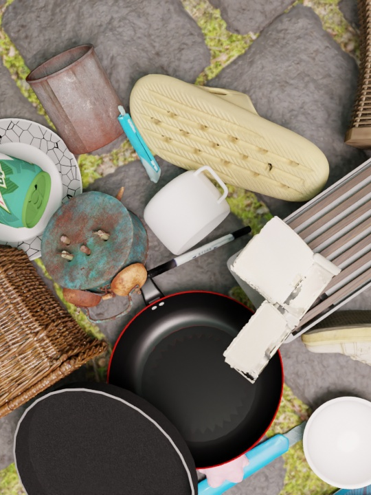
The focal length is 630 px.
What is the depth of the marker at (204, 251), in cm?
78.7
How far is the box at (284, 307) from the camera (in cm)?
61.2
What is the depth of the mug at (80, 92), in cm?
78.3
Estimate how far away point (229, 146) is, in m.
0.743
